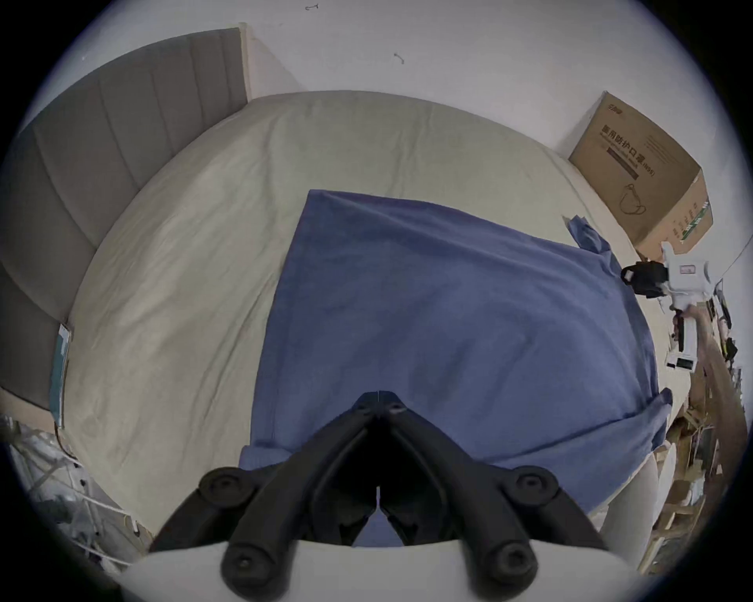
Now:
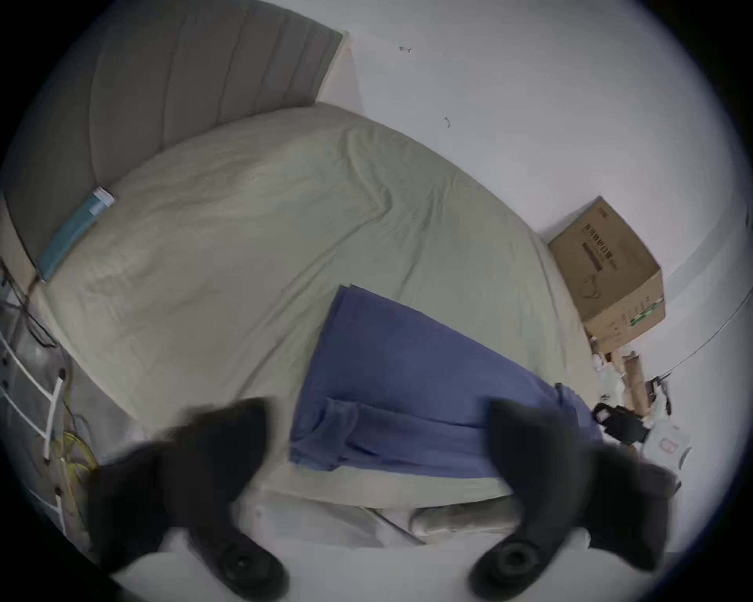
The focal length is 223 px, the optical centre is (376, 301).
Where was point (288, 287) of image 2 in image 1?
[196, 393]
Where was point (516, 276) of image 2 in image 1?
[546, 219]
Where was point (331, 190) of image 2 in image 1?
[240, 212]
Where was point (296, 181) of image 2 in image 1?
[200, 223]
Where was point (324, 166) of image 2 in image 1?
[236, 181]
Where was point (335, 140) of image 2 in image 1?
[258, 137]
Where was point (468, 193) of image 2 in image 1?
[453, 126]
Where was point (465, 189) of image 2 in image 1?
[447, 124]
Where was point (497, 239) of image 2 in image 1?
[506, 173]
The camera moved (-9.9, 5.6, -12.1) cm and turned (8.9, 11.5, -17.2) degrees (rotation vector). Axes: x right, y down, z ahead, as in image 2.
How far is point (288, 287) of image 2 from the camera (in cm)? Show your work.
In image 1: (196, 393)
Lens distortion: too large to triangulate
Depth ≈ 21.1 cm
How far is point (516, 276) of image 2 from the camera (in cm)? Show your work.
In image 1: (546, 219)
Lens distortion: too large to triangulate
Depth ≈ 50.0 cm
